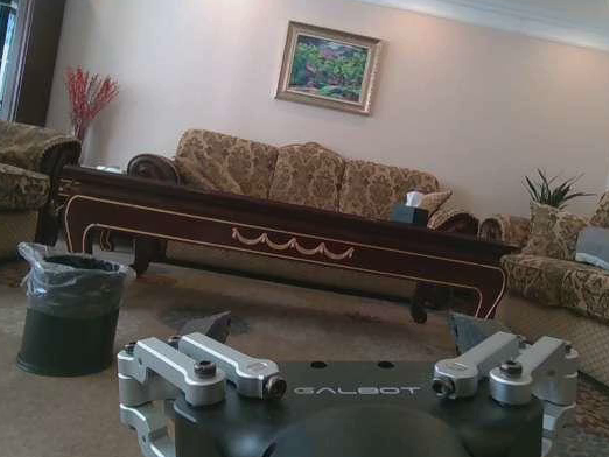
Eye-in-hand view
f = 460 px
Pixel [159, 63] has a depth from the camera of 3668 mm.
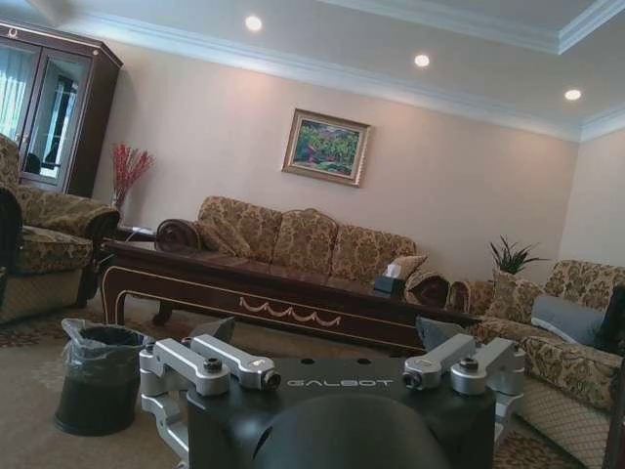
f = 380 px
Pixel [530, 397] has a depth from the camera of 1687 mm.
